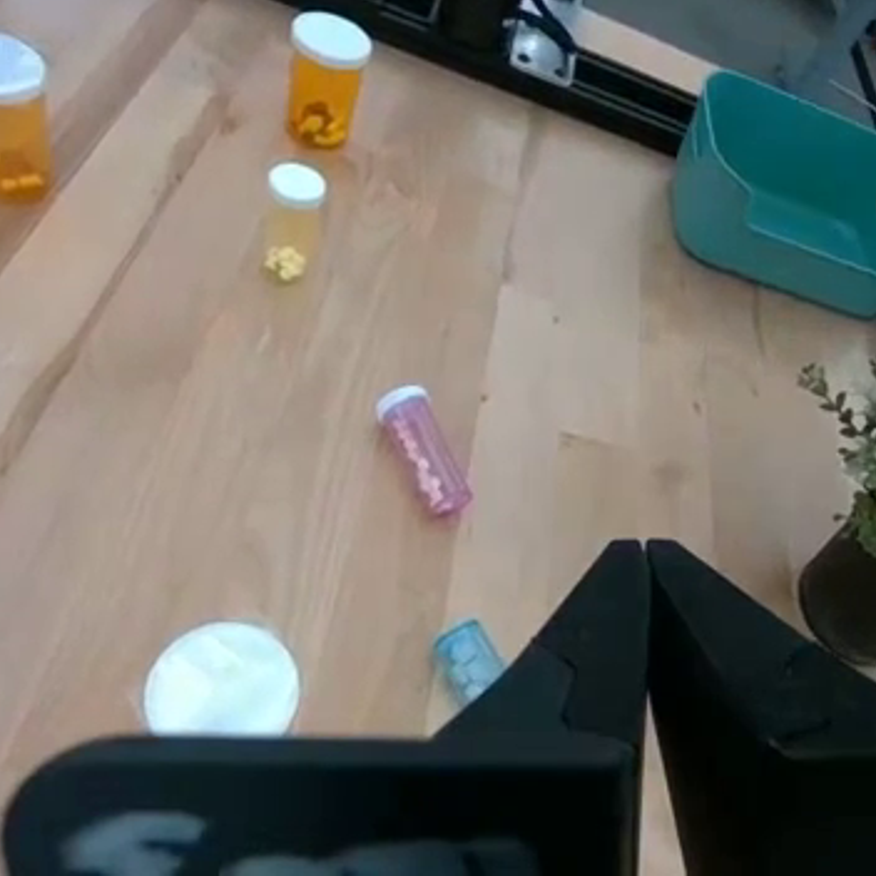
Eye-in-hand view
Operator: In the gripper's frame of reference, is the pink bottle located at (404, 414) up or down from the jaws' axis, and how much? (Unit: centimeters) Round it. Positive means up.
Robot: -7
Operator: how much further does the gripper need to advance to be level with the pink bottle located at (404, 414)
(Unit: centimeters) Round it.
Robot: 27
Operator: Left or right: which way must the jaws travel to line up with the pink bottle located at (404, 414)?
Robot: left
